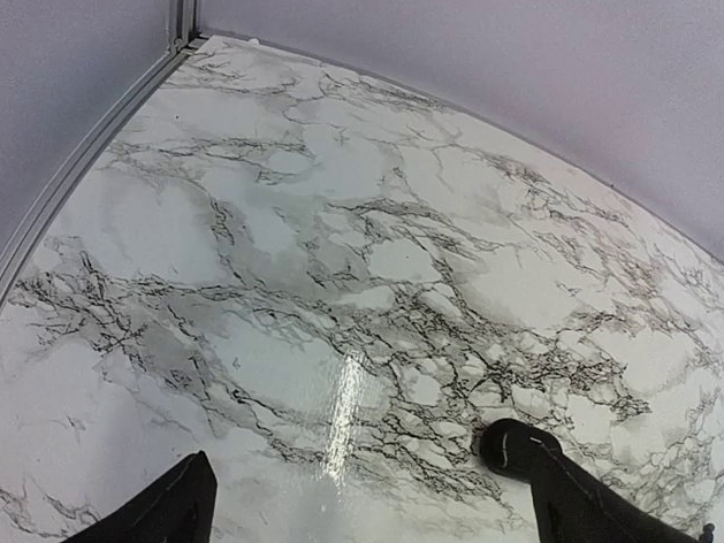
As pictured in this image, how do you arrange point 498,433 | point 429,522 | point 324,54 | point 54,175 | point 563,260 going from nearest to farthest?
point 429,522 < point 498,433 < point 54,175 < point 563,260 < point 324,54

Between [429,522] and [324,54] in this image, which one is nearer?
[429,522]

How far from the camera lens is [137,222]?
24.6cm

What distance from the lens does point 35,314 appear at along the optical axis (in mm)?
191

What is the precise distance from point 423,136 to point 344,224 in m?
0.155

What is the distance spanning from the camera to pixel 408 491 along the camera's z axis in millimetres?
208

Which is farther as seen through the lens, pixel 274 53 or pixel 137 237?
pixel 274 53

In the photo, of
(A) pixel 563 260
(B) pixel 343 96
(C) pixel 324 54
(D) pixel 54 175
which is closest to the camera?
(D) pixel 54 175

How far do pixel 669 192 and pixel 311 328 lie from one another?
1.959ft

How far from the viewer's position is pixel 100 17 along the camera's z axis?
25.8 cm

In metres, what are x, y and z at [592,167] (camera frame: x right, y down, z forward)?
(0.334, -0.153, 0.485)

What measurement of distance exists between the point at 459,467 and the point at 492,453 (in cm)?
2.3

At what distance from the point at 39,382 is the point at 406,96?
0.437 m

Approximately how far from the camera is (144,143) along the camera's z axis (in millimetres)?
281

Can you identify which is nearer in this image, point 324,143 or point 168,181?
point 168,181

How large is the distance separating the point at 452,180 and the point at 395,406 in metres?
0.224

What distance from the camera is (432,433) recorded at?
232 millimetres

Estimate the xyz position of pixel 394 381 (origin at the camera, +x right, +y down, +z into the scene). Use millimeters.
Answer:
(21, 71, 244)

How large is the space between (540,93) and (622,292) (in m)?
0.260

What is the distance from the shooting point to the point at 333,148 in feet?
1.098

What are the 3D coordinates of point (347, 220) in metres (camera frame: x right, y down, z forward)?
(-0.012, -0.039, 0.298)

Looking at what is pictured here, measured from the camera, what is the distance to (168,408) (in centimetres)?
19.5

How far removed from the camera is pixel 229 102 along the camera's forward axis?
331 millimetres
